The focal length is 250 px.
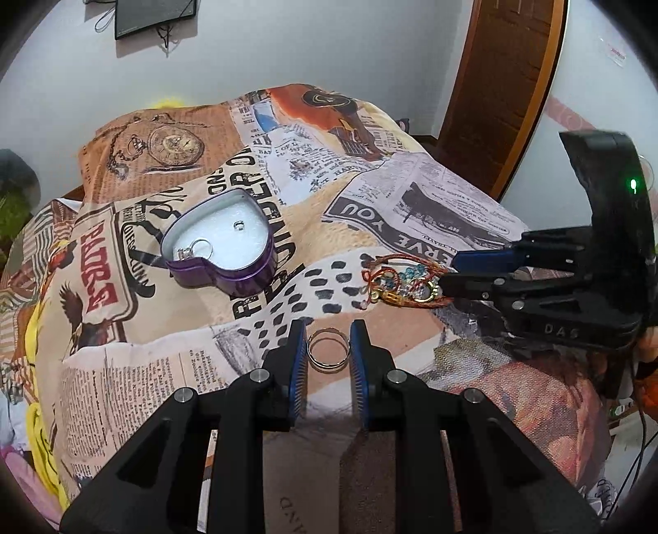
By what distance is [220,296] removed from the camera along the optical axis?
0.194 m

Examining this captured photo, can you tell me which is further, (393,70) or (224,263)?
(393,70)

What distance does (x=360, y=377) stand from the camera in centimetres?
8.3

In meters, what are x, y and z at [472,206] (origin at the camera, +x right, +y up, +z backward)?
(0.194, 0.079, -0.299)

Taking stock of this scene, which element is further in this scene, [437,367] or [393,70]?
[393,70]

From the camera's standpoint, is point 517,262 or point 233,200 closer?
point 517,262

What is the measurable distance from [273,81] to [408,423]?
59.43 inches

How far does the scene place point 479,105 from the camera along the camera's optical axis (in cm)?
138.5

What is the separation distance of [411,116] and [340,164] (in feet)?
6.305

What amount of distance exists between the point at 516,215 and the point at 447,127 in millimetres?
1191

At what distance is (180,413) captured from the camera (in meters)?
0.055

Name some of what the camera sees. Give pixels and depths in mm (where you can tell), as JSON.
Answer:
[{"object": "purple heart-shaped tin", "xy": [219, 254], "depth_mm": 188}, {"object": "bed cover", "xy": [411, 214], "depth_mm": 252}, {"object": "stone", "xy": [184, 253], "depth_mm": 182}, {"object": "plain silver ring", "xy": [329, 353]}, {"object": "small stud", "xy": [238, 224], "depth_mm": 213}]

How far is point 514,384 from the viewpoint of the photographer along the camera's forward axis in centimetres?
10.2

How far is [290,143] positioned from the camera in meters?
0.358

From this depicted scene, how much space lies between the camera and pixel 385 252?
7.73 inches

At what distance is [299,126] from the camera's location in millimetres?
432

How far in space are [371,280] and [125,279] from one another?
225mm

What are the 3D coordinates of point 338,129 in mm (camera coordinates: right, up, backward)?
(21, 319, -534)
